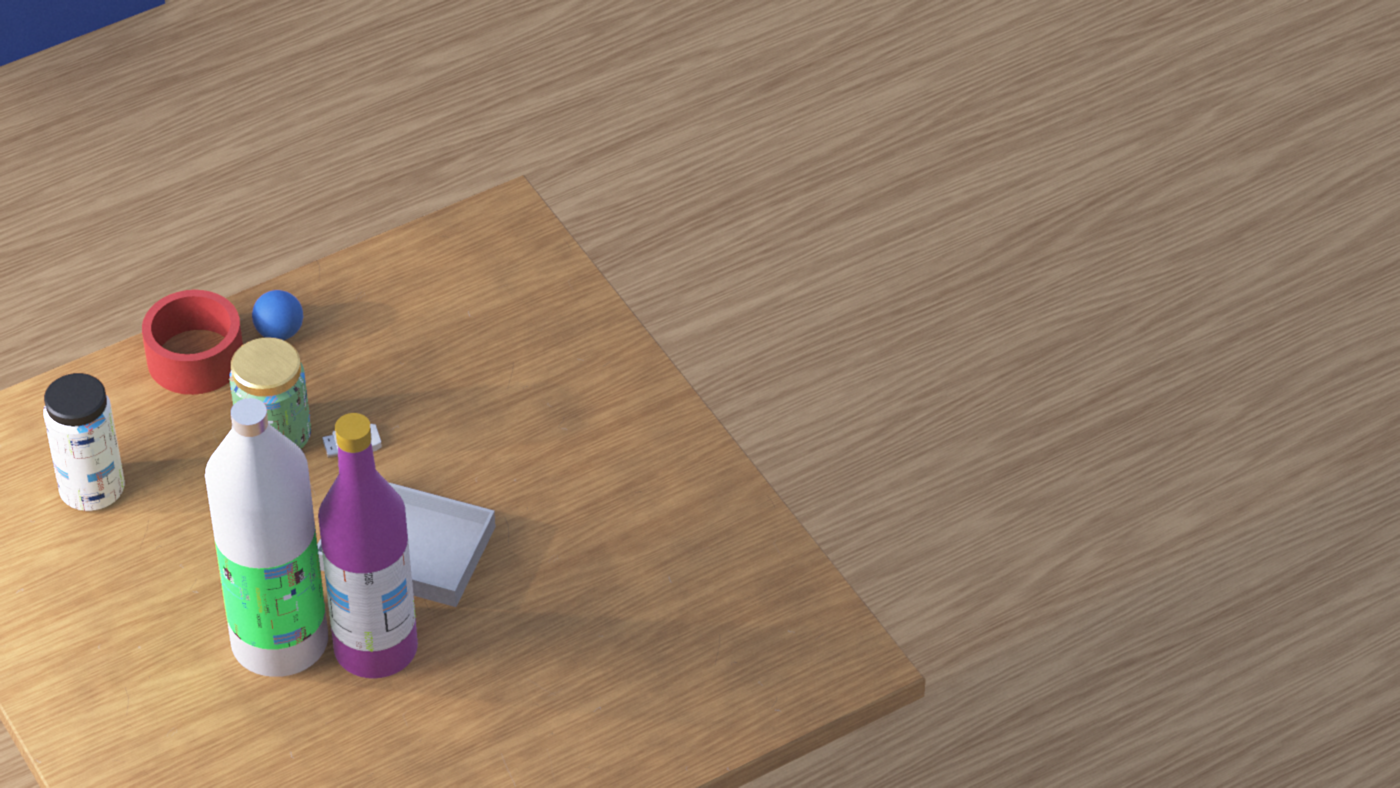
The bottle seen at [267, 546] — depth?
3.2 meters
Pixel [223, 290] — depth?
4.6 meters
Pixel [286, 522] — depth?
3.2 meters
